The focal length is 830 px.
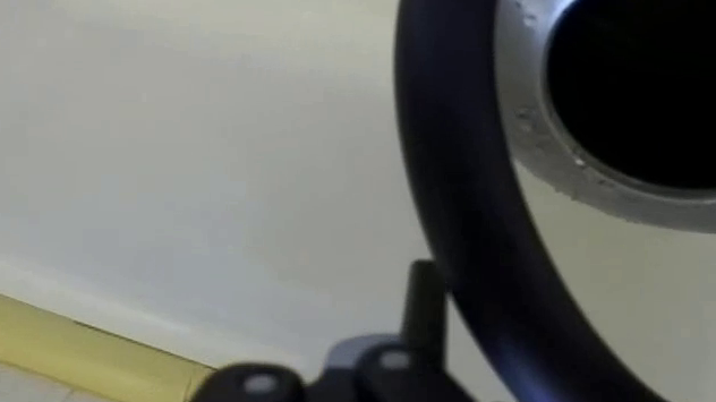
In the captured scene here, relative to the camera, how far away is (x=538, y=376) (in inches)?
5.29

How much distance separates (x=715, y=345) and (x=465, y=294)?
0.23 m

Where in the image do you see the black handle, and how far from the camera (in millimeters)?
(450, 73), 141 millimeters

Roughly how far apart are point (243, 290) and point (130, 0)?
0.16 meters

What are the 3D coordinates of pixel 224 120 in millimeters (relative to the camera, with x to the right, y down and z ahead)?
(-60, -37, 394)

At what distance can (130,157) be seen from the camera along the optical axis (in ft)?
1.26

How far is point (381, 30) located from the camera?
384mm

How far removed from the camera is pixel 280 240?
0.36 meters

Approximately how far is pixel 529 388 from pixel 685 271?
23.1 cm

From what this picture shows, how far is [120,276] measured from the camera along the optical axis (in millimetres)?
355

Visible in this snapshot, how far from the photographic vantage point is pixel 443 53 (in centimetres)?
14.2

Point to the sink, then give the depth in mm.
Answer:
(118,128), 394 mm

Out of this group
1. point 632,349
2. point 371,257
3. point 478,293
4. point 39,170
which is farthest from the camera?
point 39,170

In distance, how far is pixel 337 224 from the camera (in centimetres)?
36.1

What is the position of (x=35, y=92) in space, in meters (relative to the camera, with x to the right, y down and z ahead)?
(-0.148, -0.050, 0.406)

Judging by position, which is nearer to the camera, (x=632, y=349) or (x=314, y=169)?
(x=632, y=349)

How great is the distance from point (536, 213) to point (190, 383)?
163 millimetres

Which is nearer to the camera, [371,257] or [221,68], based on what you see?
[371,257]

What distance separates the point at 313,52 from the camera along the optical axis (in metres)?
0.40
